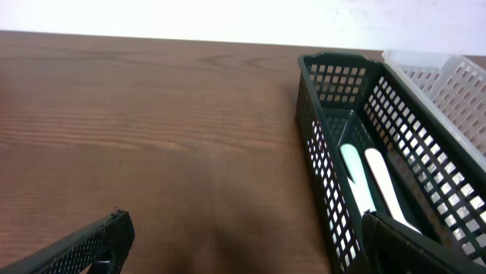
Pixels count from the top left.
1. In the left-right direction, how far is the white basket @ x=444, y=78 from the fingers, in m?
0.312 m right
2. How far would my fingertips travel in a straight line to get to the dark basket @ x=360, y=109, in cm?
approximately 34.4 cm
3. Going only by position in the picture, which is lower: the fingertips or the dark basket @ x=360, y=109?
the fingertips
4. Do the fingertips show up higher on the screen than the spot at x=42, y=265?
yes
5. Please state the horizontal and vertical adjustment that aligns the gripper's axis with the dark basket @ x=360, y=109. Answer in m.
0.179 m right, 0.057 m down
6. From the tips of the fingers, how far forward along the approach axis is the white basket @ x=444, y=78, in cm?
approximately 31.1 cm
